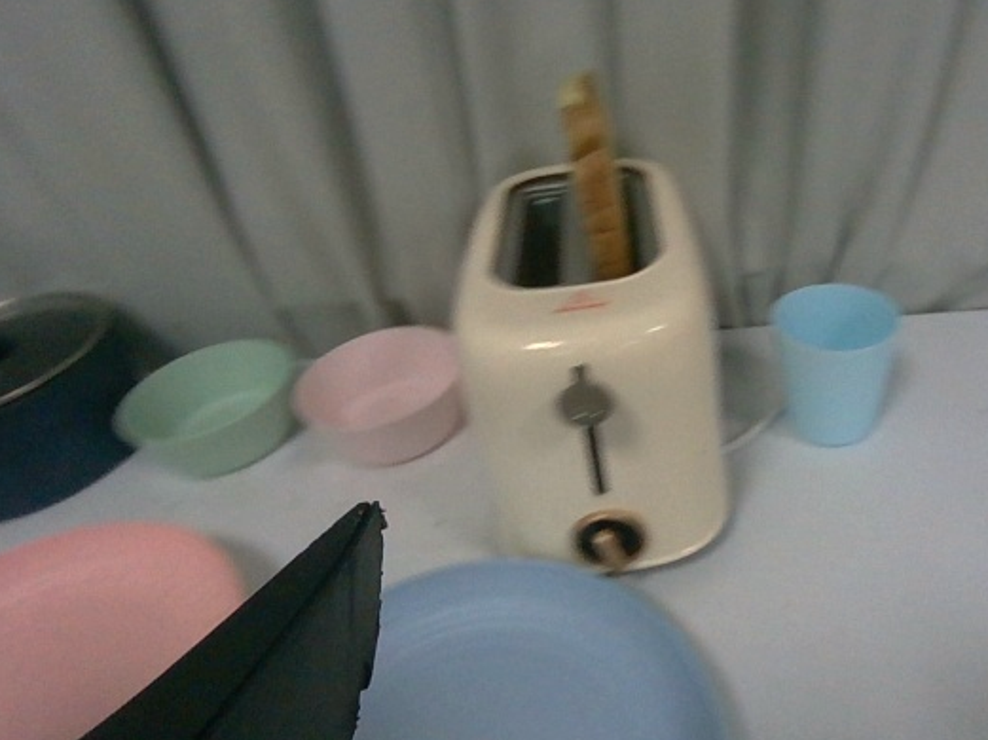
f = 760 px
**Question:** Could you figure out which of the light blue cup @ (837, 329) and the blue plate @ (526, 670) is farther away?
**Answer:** light blue cup

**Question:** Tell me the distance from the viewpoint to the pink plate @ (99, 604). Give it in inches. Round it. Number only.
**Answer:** 17

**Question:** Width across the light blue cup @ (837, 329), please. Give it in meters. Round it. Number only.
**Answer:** 0.06

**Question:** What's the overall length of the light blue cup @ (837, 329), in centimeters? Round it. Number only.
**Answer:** 10

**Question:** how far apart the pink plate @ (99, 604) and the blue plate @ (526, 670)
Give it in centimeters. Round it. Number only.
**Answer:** 26

